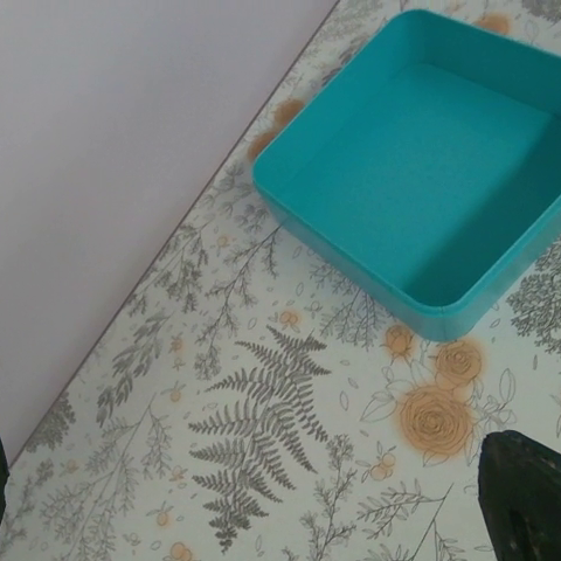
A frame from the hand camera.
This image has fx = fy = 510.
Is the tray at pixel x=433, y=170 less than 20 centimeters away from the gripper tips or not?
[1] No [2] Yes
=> 1
